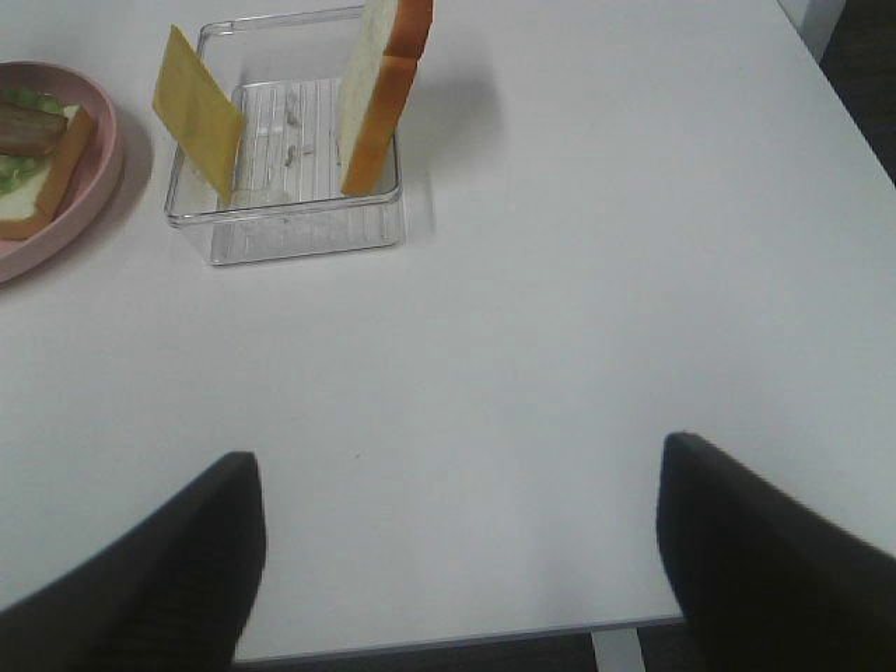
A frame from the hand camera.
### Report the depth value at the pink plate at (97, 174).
442 millimeters

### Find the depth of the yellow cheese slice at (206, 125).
451 millimeters

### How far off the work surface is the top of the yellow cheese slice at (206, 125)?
74 millimeters

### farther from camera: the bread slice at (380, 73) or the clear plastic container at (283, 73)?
the clear plastic container

